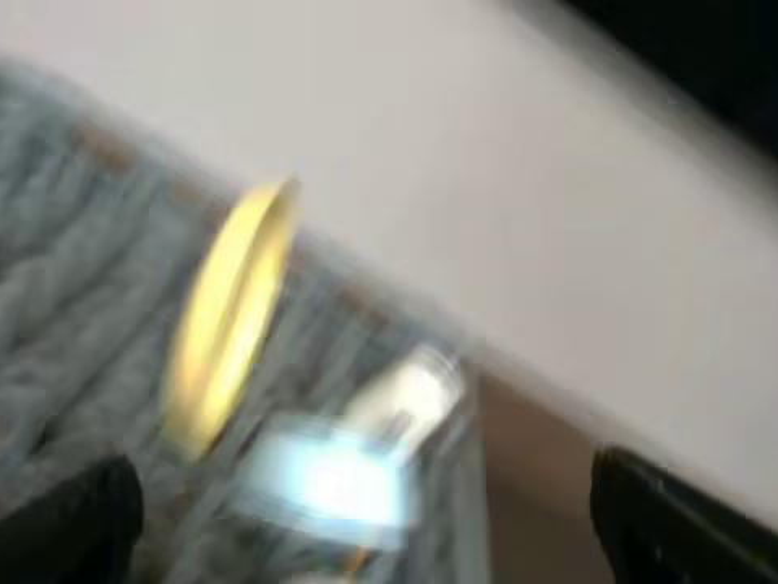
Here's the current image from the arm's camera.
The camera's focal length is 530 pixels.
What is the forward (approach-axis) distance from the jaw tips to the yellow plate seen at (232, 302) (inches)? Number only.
6.8
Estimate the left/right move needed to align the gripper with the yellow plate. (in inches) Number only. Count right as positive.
-2.6
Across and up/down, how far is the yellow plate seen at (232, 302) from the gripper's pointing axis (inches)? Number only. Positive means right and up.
(-2.6, -2.1)
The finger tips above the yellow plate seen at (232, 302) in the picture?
no
